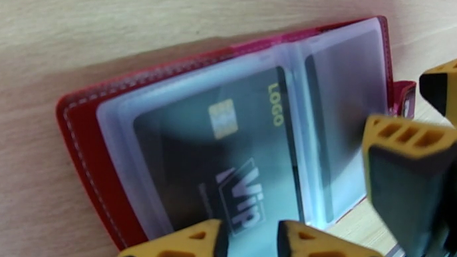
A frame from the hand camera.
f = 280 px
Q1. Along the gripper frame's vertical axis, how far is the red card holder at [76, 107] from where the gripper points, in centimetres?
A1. A correction of 5.1cm up.

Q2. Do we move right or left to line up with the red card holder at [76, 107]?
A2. I'm going with left.

